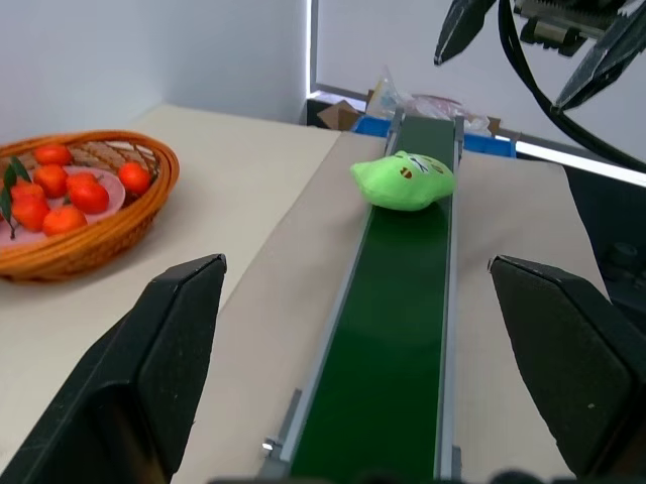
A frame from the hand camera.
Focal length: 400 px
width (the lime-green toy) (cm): 6
